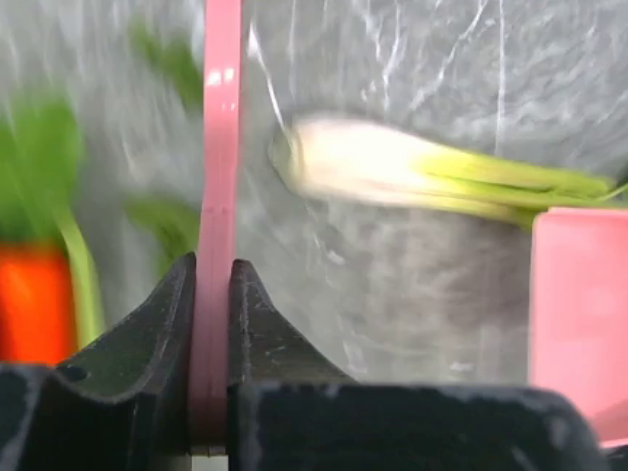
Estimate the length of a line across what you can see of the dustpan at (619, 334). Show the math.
Real size ≈ 14.4 cm
Opposite edges: (619, 211), (619, 445)
Size in pixels = 445 - 211 = 234 px
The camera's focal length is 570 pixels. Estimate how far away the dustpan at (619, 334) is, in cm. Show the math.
Distance from the camera = focal length * real size / size in pixels = 570 * 14.4 / 234 = 35.1 cm
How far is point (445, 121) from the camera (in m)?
0.44
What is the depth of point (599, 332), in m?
0.36
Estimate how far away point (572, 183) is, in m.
0.44
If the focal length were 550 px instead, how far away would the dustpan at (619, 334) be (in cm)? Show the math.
Distance from the camera = focal length * real size / size in pixels = 550 * 14.4 / 234 = 33.8 cm
